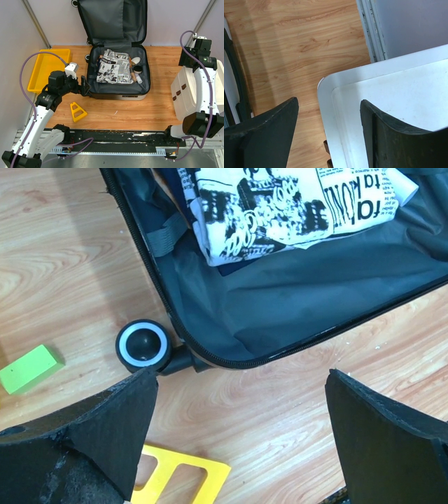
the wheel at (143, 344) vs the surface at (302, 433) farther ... the surface at (302, 433)
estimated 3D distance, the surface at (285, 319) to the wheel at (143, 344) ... 15.1 centimetres
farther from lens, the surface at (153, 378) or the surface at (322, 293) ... the surface at (322, 293)
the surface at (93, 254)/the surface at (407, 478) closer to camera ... the surface at (407, 478)
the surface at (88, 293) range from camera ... 35.1 centimetres
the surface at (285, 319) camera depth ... 32.7 centimetres
